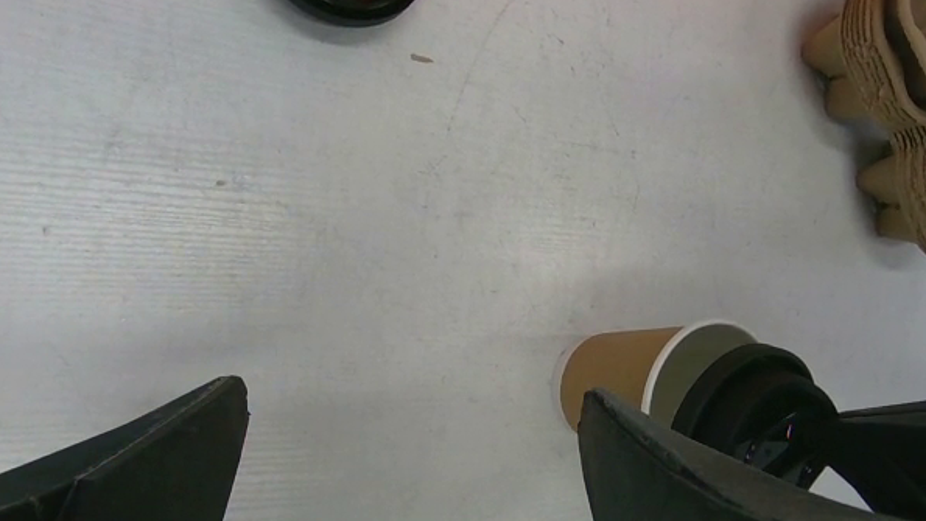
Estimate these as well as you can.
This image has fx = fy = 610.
Of the lid near <746, 406> and the brown pulp cup carrier near <890, 86>, the fingertips are closer to the lid.
